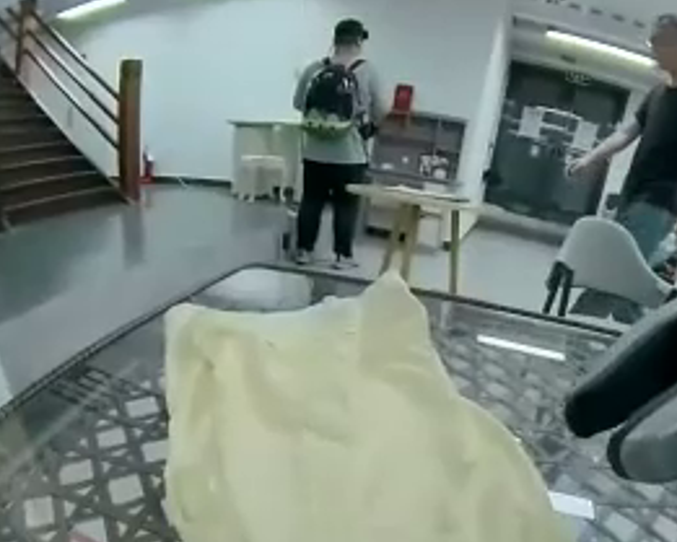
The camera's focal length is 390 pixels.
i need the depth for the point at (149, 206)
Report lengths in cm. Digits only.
389.7

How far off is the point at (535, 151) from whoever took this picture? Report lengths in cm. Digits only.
523.6

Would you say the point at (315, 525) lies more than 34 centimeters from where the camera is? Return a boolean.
false

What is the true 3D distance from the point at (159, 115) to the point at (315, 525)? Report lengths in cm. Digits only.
558.5

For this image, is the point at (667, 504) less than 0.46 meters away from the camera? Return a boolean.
true

